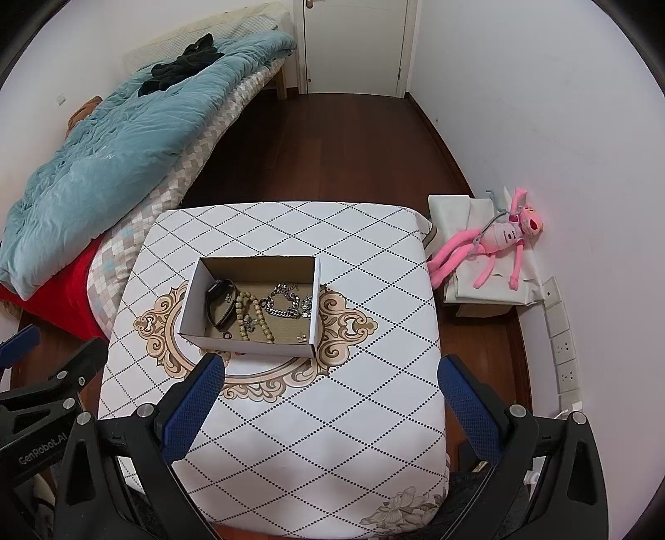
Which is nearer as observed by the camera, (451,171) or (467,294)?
(467,294)

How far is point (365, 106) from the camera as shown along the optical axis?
65.77 inches

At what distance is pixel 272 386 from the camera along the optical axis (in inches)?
12.62

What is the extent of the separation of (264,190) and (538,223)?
1.138 m

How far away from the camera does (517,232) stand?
0.637 meters

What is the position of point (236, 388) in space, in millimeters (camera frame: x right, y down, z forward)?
(-131, 147, 316)

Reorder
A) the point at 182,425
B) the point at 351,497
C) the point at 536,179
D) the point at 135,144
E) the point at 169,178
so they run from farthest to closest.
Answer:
the point at 536,179
the point at 169,178
the point at 135,144
the point at 351,497
the point at 182,425

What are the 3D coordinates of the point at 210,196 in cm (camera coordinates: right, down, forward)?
(-60.5, -43.3, 113.8)

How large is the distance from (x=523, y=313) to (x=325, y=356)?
0.769 m

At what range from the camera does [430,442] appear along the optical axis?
27.8cm

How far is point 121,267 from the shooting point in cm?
41.1

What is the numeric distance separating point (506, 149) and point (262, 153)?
4.084 ft

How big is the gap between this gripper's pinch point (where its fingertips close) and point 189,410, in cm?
7.7

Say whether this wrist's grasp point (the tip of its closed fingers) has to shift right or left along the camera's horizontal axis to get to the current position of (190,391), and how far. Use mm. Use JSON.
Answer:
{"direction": "left", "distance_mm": 52}

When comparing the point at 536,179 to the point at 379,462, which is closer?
the point at 379,462

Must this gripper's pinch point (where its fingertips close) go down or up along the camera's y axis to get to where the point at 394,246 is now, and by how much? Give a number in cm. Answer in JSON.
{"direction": "up", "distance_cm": 9.8}

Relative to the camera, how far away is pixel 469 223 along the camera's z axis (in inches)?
30.88

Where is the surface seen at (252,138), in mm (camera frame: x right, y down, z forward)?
(-497, -915, 1398)

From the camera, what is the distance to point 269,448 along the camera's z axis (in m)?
0.277

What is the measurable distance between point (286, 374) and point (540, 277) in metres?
0.792

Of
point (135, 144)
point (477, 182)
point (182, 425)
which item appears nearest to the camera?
point (182, 425)

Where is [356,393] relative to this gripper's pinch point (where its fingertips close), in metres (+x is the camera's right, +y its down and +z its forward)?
(0.033, 0.112, 0.187)

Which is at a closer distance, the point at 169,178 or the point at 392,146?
the point at 169,178

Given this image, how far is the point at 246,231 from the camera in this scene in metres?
0.449

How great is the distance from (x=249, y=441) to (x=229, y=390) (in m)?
0.078

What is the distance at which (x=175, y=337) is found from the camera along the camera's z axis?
34.8 cm

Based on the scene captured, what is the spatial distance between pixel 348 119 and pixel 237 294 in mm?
1656
